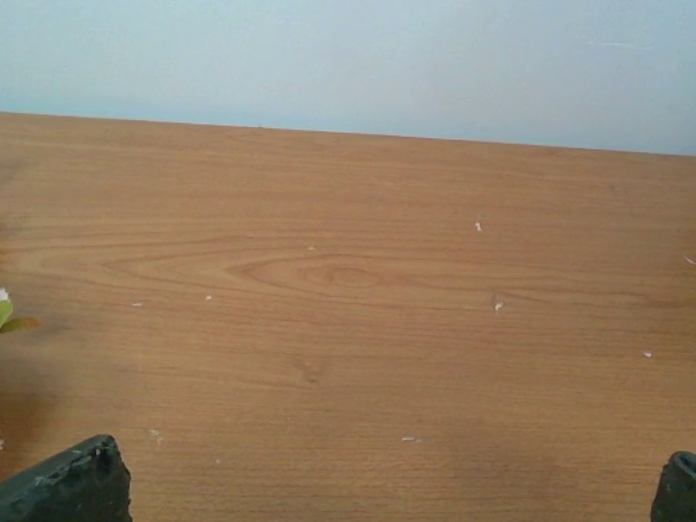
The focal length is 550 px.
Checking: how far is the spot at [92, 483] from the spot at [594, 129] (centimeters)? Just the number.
45.7
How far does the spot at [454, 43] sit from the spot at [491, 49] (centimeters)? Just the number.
2.9
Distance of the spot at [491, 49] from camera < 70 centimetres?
Yep
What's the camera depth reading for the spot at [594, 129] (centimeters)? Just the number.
44.3
